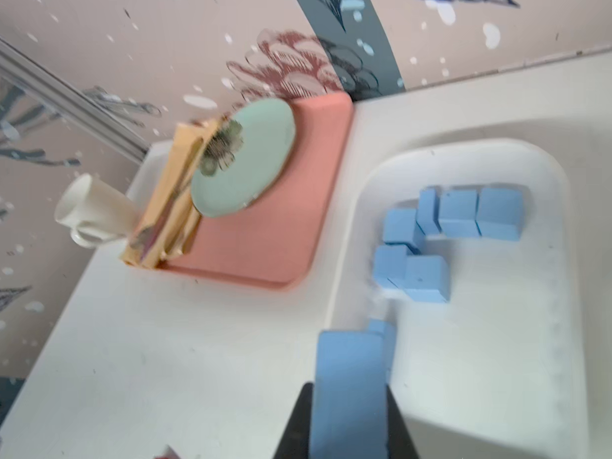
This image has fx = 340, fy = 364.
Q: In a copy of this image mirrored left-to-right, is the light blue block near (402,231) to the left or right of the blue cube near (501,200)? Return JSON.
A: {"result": "right"}
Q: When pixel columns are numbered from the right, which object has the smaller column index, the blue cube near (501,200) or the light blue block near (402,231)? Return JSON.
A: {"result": "the blue cube"}
